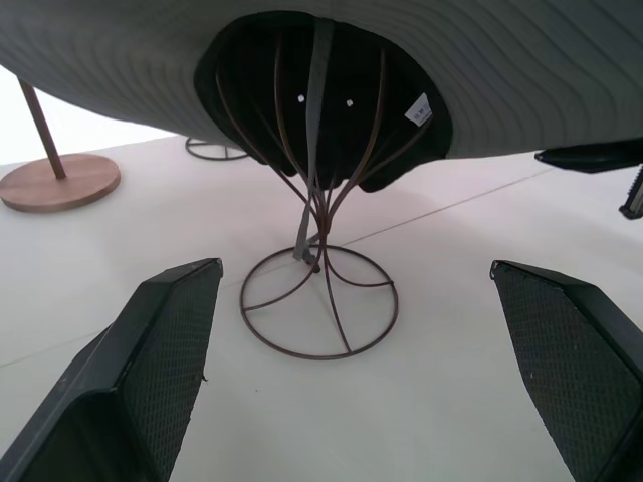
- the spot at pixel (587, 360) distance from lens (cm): 6.7
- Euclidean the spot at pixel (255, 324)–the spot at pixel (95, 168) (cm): 39.3
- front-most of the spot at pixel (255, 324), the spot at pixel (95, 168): spot at pixel (255, 324)
